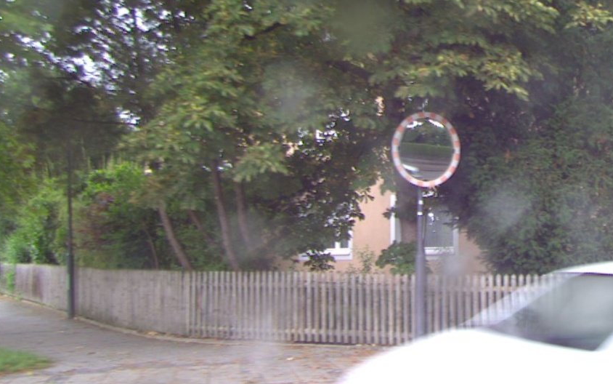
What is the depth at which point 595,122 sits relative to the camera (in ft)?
30.5

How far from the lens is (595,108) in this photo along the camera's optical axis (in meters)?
9.41

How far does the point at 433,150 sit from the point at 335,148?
2.48 metres

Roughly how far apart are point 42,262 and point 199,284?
947 centimetres

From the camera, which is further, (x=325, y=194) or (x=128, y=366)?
(x=325, y=194)

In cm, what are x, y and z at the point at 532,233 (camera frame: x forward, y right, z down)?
(1004, 328, 55)

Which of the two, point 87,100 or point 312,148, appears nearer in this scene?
point 87,100

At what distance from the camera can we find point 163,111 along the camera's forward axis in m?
8.50

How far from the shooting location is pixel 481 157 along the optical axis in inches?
390

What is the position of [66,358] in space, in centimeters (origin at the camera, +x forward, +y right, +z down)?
(930, -284, 196)

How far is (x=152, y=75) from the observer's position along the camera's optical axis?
30.1 feet

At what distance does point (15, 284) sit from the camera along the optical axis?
23.2m

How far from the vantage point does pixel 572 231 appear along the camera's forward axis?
9746 mm

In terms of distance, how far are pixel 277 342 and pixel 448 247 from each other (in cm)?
780

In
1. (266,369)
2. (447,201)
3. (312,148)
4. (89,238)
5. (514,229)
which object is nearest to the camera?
(266,369)

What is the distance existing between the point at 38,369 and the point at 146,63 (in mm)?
3873

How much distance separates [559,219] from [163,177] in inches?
214

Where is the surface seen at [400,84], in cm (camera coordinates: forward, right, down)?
(942, 124, -136)

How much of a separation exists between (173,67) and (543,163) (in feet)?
16.3

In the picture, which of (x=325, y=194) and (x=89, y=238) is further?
(x=89, y=238)

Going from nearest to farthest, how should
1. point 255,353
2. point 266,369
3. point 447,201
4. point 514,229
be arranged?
1. point 266,369
2. point 255,353
3. point 514,229
4. point 447,201

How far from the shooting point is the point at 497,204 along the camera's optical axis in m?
9.94

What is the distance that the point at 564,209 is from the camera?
31.4 feet
